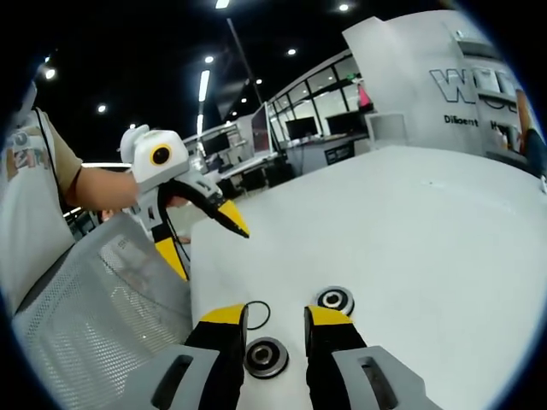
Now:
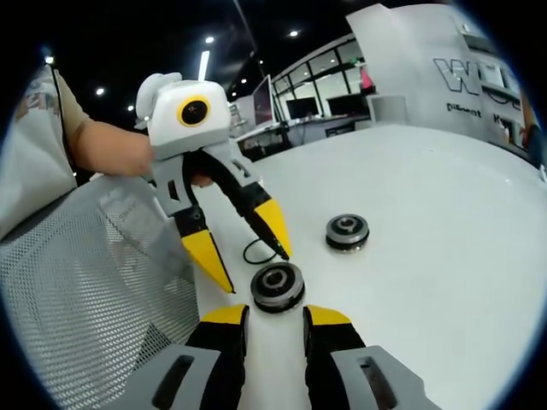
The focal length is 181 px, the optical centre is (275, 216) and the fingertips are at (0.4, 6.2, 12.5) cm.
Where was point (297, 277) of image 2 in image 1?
[281, 352]
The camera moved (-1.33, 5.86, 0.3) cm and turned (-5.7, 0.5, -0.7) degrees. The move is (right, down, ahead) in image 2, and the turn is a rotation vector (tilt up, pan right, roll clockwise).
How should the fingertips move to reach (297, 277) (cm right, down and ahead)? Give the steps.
Match in image 1: (281, 352)
Lens distortion: too large to triangulate
Depth by eye ≈ 13.1 cm
Right of the camera ≈ 1.6 cm
Down from the camera ≈ 4.6 cm
From the fingertips = (right, down, depth) − fingertips = (1.6, 4.6, 13.1) − (0.4, 6.2, 12.5) = (1.2, -1.6, 0.6) cm
Between the fingers? maybe
